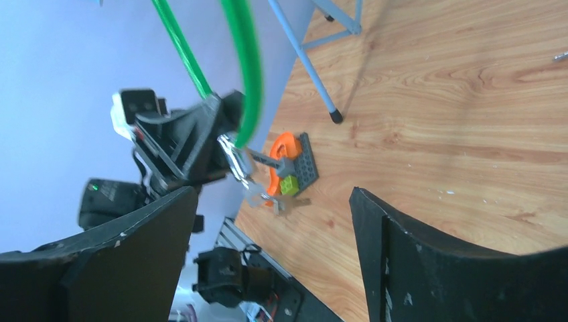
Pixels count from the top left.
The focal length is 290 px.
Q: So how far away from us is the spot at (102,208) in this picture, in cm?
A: 30.1 cm
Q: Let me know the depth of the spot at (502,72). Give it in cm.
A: 34.0 cm
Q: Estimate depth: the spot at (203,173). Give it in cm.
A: 26.9 cm
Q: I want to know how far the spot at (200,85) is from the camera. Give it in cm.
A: 25.9 cm
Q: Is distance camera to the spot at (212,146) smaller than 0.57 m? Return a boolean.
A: true
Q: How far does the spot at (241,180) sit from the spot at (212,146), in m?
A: 0.043 m
